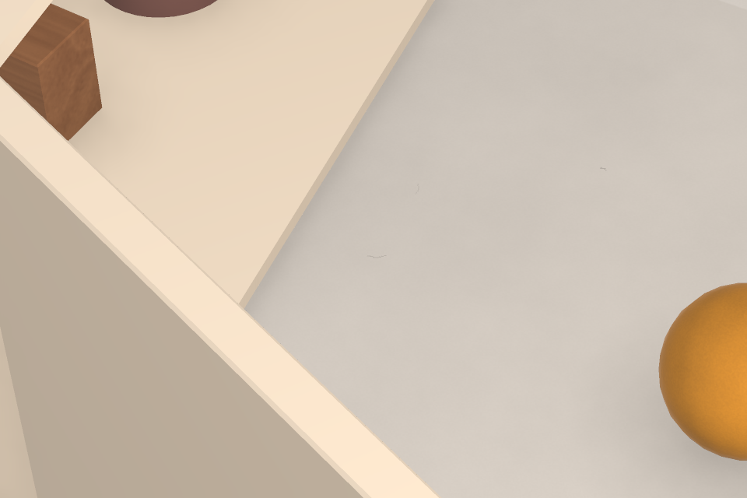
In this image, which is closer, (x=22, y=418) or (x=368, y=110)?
(x=22, y=418)

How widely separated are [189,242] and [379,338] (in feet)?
0.291

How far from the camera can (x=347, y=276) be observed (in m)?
0.913

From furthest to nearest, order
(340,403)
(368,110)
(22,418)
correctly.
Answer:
(368,110)
(22,418)
(340,403)

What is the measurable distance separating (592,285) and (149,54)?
0.225 m

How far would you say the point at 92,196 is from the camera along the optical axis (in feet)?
1.995

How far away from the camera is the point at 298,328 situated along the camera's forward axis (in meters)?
0.895

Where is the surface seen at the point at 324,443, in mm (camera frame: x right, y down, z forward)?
(-12, 46, 550)

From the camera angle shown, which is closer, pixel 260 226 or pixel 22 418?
pixel 22 418

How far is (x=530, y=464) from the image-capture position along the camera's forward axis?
2.778 ft

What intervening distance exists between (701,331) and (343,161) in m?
0.201

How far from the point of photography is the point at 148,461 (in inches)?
25.91

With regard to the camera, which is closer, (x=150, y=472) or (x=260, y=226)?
(x=150, y=472)

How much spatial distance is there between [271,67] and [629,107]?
15.4 cm

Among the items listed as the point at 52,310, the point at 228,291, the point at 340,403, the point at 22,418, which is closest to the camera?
the point at 340,403

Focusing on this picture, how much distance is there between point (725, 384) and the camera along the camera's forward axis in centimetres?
80.6

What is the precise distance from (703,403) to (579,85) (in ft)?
0.702

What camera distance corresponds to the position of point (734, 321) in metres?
0.813

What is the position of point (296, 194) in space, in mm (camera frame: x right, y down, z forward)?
(-31, -22, 934)

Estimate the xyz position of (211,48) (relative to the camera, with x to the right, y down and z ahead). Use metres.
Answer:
(-0.070, -0.086, 0.996)

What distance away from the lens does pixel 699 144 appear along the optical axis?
0.958 meters

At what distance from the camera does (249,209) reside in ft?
3.049

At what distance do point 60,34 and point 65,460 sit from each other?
0.255 m
